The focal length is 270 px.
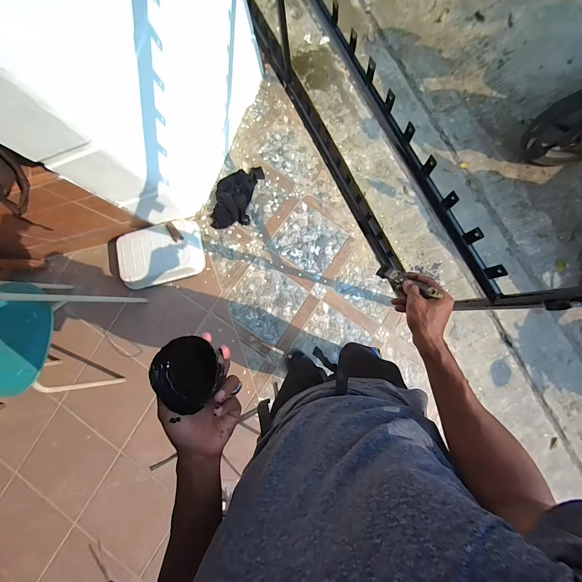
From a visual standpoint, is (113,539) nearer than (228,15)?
No

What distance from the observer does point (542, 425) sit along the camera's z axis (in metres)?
1.30

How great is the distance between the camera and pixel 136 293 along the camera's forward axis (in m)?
1.33

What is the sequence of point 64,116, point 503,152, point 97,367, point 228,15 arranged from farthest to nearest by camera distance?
point 503,152
point 97,367
point 228,15
point 64,116

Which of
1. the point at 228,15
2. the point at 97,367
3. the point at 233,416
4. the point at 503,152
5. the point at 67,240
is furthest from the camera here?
the point at 503,152

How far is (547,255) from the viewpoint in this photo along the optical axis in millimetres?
1465

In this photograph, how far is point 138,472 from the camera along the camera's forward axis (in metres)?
1.33

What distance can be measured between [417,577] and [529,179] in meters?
2.04

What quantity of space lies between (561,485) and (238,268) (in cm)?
181.0

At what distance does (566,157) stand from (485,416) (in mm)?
1803

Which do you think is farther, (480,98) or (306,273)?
(480,98)

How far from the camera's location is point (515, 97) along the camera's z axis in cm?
157.6

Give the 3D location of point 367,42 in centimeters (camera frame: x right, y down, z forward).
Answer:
(45.4, -148.2, 163.5)

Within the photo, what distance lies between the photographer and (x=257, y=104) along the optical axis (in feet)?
4.99

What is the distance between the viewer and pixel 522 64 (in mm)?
1577

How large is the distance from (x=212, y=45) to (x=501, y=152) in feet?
5.21

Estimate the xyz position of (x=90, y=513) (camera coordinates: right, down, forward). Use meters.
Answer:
(-0.952, 1.058, 1.301)

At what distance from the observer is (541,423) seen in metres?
1.31

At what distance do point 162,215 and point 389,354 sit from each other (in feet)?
4.08

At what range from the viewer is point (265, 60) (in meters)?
1.64

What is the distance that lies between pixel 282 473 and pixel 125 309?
130.9 cm

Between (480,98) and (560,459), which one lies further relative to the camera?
(480,98)

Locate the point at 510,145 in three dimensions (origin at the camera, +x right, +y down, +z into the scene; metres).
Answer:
(1.234, -0.815, 1.537)
